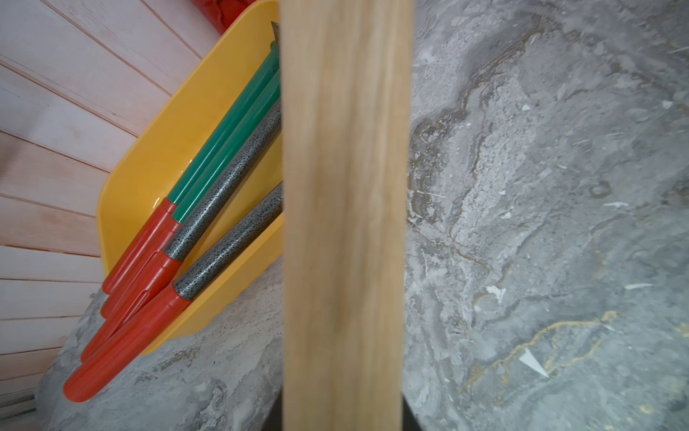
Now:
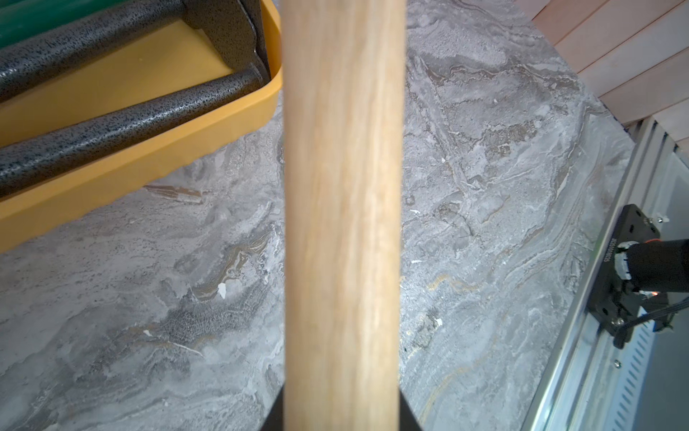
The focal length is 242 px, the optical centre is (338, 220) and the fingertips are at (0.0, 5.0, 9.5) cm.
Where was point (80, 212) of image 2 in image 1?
[262, 269]
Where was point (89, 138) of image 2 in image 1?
[253, 221]
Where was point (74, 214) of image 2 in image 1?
[259, 271]
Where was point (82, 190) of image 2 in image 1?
[256, 256]
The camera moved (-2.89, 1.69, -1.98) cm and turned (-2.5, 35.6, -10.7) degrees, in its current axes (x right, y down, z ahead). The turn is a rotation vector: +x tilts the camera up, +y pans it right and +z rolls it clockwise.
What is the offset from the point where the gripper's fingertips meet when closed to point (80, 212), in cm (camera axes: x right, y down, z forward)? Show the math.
Match in image 1: (262, 269)
Lens distortion: small
With the camera's turn undone = (262, 269) rotated by (2.5, -35.6, 10.7) degrees = (5, 240)
Shift in x = 5 - 80 = -75 px
Pixels from centre = 5 - 338 = -333 px
Depth = (focal length · move right - pixels from centre · move ahead) / shift = (242 · (-2.89) - (-333) · (-1.98)) / (-75) = (-699.38 - 659.34) / (-75) = -1358.72 / (-75) = 18.1 cm
Right of the camera = (x - centre x) · depth / focal length = (80 - 338) · 18.1 / 242 = -19.3 cm
Down from the camera = (y - centre y) · depth / focal length = (212 - 220) · 18.1 / 242 = -0.6 cm
From the fingertips = (right, down, depth) - fingertips = (-19.3, -0.6, 18.1) - (0.0, 5.0, 9.5) = (-19.3, -5.6, 8.6) cm
Between the fingers? no
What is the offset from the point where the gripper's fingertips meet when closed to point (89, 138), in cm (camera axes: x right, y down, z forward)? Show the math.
Match in image 1: (253, 221)
Lens distortion: small
With the camera's turn undone = (253, 221) rotated by (2.5, -35.6, 10.7) degrees = (-2, 161)
Shift in x = -2 - 89 = -91 px
Pixels from centre = -2 - 338 = -340 px
Depth = (focal length · move right - pixels from centre · move ahead) / shift = (242 · (-2.89) - (-340) · (-1.98)) / (-91) = (-699.38 - 673.2) / (-91) = -1372.58 / (-91) = 15.1 cm
Right of the camera ≈ -15.6 cm
Down from the camera ≈ -4.8 cm
From the fingertips = (right, down, depth) - fingertips = (-15.6, -4.8, 15.1) - (0.0, 5.0, 9.5) = (-15.6, -9.8, 5.6) cm
Between the fingers? no
